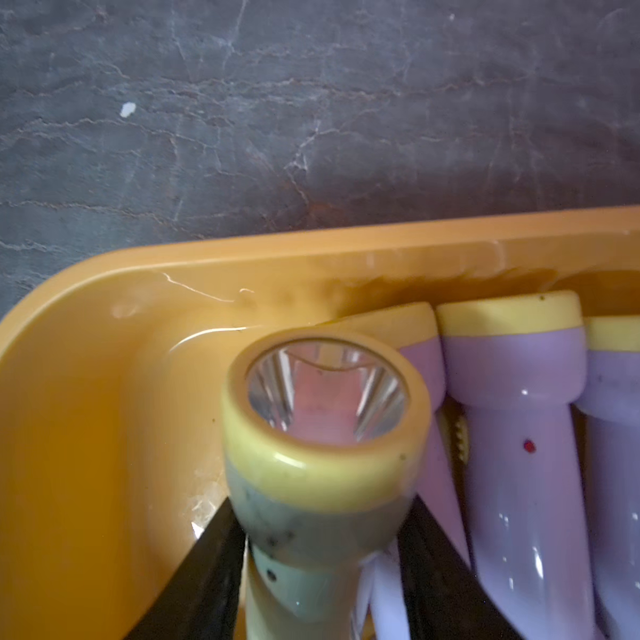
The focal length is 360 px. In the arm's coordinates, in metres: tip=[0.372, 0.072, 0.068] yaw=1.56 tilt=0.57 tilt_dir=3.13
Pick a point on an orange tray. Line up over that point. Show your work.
Orange tray: at (83, 492)
Spot straight below the gripper: (319, 458)
Offset right in the picture ~ -0.075 m
Offset up in the picture ~ 0.000 m
Picture right, in the arm's axes = (cos(yaw), sin(yaw)) = (cos(1.56), sin(1.56)) = (0.011, 1.000)
Picture up, in the arm's axes = (-sin(yaw), cos(yaw)) = (-1.000, 0.011)
Move = offset right * picture right + offset up * picture up = -0.075 * (0.011, 1.000) + 0.000 * (-1.000, 0.011) = (-0.001, -0.075) m
Goal = tip + move = (0.372, 0.072) + (-0.001, -0.075) = (0.371, -0.003) m
Length of the move = sqrt((-0.001)**2 + (-0.075)**2) = 0.075 m
Lined up already (within 0.02 m)? 0.075 >= 0.02, so no
